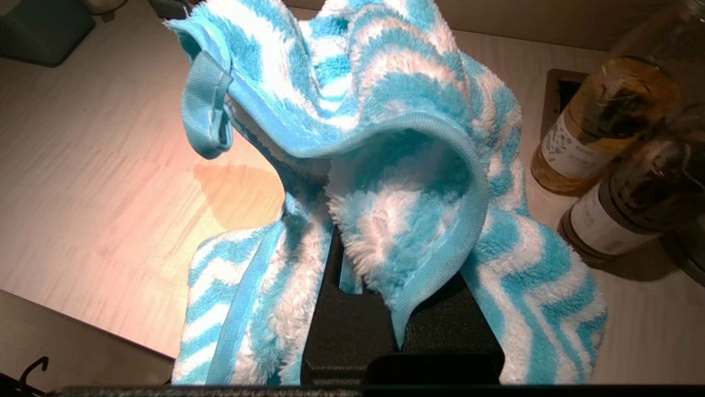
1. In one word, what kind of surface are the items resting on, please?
Countertop
2. Distance from camera: which is greater, pixel (92, 97) or the bottles seen at (600, 133)?
pixel (92, 97)
3. Less than 1000 mm between the lens and pixel (56, 226)?
yes
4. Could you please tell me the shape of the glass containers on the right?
Rounded and cylindrical
5. what's the real distance pixel (546, 203) to the bottles seen at (600, 133)
Use millimetres.
111
6. Q: distance between pixel (24, 290) and pixel (56, 226)? Use millimetres.
76
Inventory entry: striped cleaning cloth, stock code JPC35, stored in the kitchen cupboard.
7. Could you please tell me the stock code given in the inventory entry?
JPC35
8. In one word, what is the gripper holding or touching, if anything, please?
Towel
